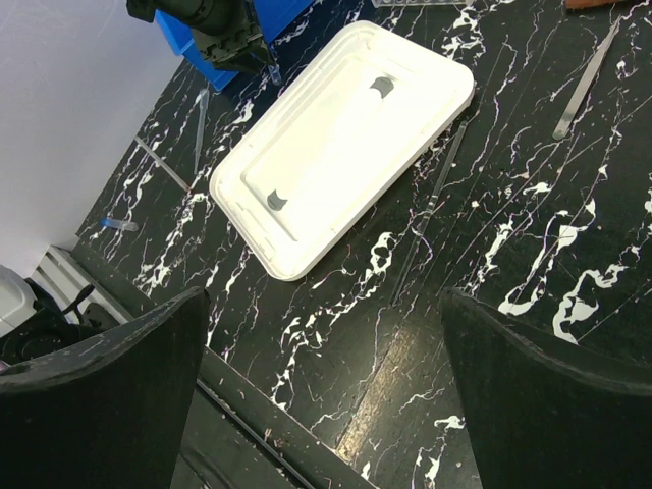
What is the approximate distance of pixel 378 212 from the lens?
41.2 cm

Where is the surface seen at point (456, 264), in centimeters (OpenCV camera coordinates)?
(11.3, 1.4, 35.6)

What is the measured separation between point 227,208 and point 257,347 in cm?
18.2

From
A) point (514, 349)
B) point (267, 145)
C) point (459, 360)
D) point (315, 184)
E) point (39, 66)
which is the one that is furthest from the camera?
point (39, 66)

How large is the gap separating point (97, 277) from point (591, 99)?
67.7 centimetres

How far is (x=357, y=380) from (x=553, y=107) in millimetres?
308

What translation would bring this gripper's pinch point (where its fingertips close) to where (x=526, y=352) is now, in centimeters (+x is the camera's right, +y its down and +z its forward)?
(4.4, 0.3, -6.3)

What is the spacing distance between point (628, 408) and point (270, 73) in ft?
1.979

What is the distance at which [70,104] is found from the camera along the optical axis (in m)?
0.644

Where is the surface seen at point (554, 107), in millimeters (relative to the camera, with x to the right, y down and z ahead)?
(206, -130, 362)

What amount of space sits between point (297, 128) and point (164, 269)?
0.850ft

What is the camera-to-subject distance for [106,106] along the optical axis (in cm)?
68.3

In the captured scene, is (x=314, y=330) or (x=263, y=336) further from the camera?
(x=263, y=336)

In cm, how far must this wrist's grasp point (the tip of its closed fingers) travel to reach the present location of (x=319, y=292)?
26.4

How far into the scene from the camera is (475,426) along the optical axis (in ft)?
0.379

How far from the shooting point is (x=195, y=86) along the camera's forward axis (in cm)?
66.1

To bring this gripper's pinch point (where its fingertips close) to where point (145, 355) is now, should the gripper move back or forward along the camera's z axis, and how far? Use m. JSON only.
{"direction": "back", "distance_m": 0.052}

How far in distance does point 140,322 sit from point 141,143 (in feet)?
2.172

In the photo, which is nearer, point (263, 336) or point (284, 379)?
point (284, 379)

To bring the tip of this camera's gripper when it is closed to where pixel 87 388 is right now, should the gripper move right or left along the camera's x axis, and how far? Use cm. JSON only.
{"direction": "left", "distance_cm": 4.4}

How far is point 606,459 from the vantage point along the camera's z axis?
0.064 meters

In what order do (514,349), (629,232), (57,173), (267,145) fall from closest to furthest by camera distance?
(514,349) → (629,232) → (267,145) → (57,173)

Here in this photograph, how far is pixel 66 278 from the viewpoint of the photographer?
25.29 inches

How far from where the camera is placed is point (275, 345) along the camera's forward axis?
1.362 ft

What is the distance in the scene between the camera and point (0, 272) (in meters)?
0.385

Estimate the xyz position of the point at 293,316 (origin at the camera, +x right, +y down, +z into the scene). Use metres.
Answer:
(-0.038, 0.070, 0.417)

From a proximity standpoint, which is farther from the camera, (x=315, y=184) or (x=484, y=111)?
(x=315, y=184)
